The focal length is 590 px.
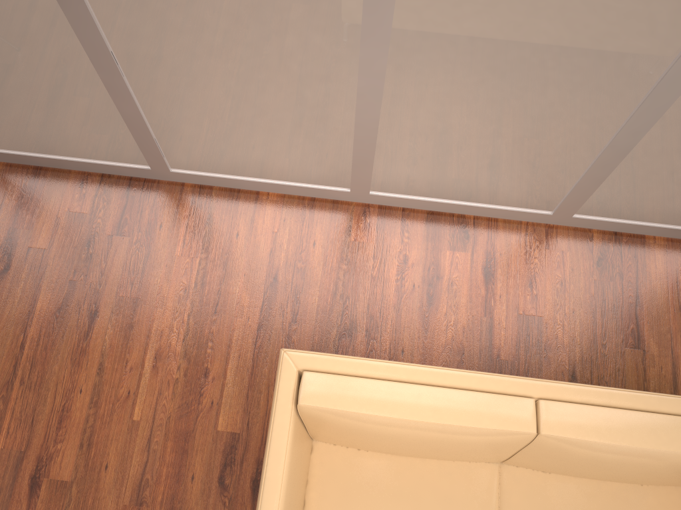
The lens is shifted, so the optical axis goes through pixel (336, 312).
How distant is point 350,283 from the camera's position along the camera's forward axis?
2953 mm

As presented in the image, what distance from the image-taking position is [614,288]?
9.71 feet

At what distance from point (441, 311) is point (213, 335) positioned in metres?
1.13

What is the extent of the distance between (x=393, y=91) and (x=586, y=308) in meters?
1.50

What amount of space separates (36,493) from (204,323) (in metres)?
1.07

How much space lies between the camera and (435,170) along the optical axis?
2688 millimetres

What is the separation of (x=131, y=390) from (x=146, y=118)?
1.25m

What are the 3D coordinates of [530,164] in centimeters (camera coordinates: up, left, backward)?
(64, -84, -255)

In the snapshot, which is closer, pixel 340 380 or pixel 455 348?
pixel 340 380

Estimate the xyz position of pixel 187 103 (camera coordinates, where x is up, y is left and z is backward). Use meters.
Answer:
(0.86, 0.61, -2.43)

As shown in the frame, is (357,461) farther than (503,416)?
Yes

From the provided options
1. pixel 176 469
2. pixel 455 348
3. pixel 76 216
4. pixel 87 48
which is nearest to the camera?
pixel 87 48

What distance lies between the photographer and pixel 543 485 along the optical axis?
2.29 meters

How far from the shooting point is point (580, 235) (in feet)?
9.99

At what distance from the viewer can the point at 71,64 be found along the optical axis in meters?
2.28

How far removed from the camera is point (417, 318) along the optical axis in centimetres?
290

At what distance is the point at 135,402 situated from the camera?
9.09ft

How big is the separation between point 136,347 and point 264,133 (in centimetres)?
119

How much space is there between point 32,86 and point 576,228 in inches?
104

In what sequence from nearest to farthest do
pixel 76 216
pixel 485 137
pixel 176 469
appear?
pixel 485 137
pixel 176 469
pixel 76 216

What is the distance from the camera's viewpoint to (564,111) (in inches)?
86.4

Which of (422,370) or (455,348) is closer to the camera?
(422,370)

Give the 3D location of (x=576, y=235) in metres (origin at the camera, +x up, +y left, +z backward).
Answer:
(0.40, -1.25, -3.04)
